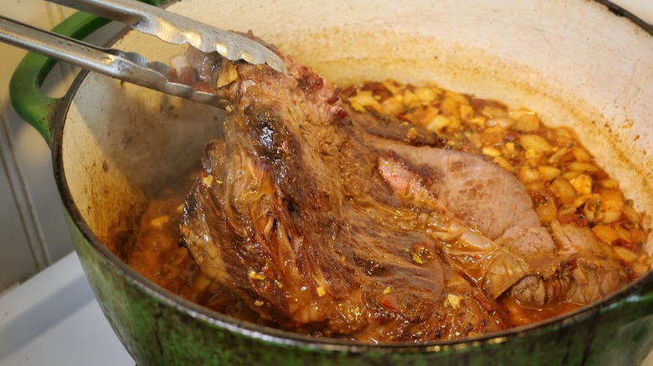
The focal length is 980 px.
Query: Depth check: which is nearer the camera, the seared meat at pixel x=366, y=221 or the surface at x=578, y=175? Tell me briefly.
Result: The closer one is the seared meat at pixel x=366, y=221.
Query: Depth check: which is nearer the camera, the surface at x=57, y=124 or the surface at x=602, y=158? Tell me briefly.
Result: The closer one is the surface at x=57, y=124.
Query: distance from camera to the surface at x=586, y=195 (centimetres)? Tell me briefly.
Result: Maybe 54 cm.
